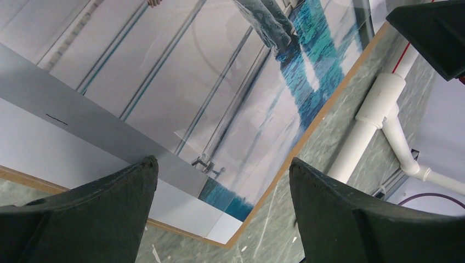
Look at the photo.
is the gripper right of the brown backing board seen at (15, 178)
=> yes
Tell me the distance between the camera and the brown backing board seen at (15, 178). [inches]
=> 4.4 inches
